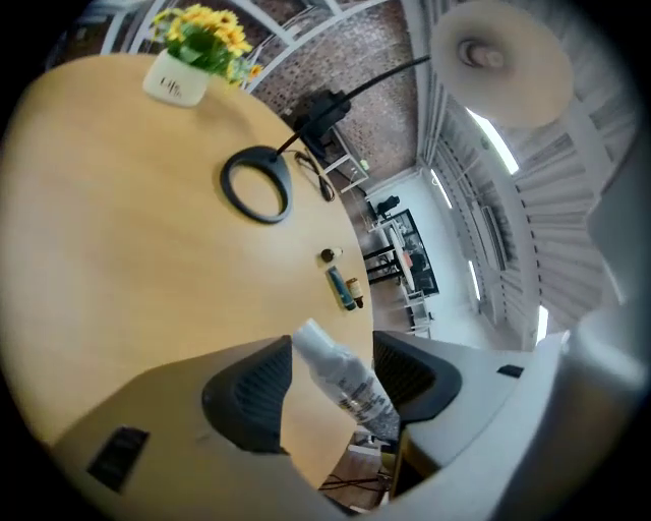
From where this photo was taken, how far away is pixel (372, 227)? Tell me briefly.
4778 millimeters, roughly.

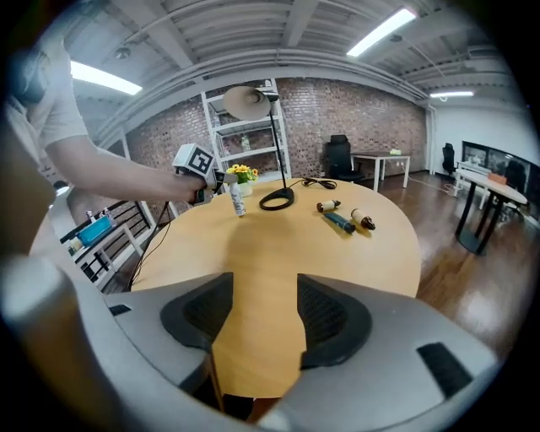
From where this photo was taken, how far away is pixel (176, 213)? Tell me briefly.
1817 millimeters, roughly.

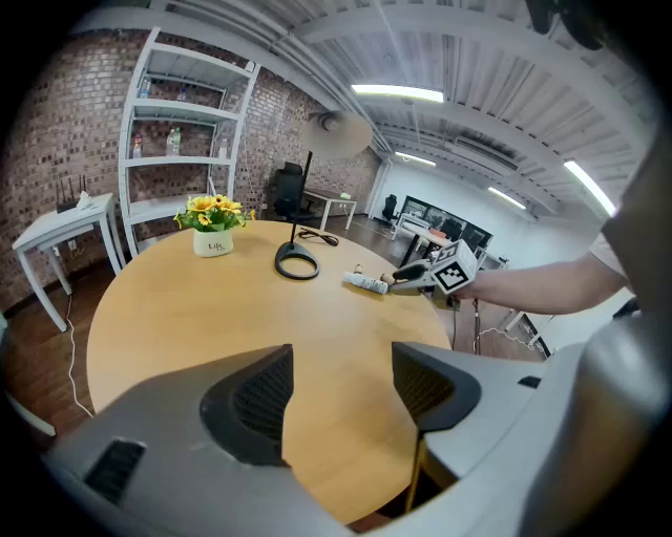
From where this photo was taken, how far away is pixel (285, 128)? Tell me briefly.
1960 millimeters, roughly.

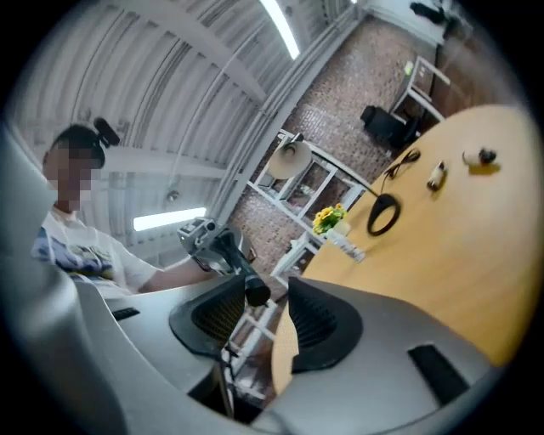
From where this photo was taken, how far away is pixel (328, 147)? Tell me briefly.
2102 millimeters, roughly.

